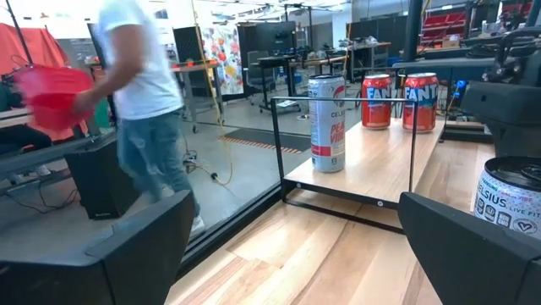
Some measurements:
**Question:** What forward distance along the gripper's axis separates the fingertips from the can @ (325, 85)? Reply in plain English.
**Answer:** Around 32.6 cm forward.

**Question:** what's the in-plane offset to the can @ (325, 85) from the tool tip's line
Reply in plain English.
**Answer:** It needs 6.8 cm right and 1.4 cm up.

